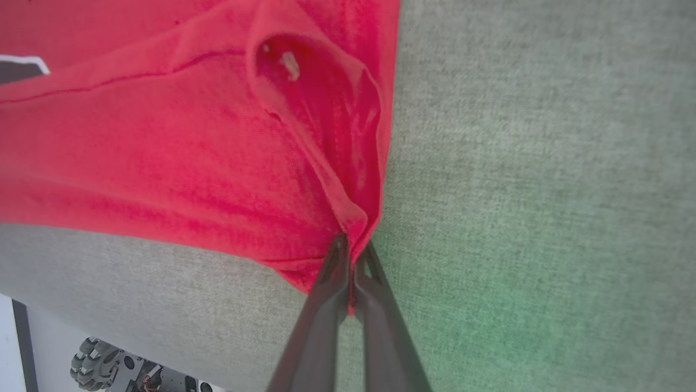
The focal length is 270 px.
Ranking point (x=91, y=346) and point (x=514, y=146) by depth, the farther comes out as point (x=91, y=346).
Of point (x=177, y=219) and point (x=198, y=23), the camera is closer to point (x=198, y=23).
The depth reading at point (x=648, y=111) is 6.5 cm.
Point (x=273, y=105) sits 8.4 cm from the camera.
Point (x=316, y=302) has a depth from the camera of 6.7 cm.
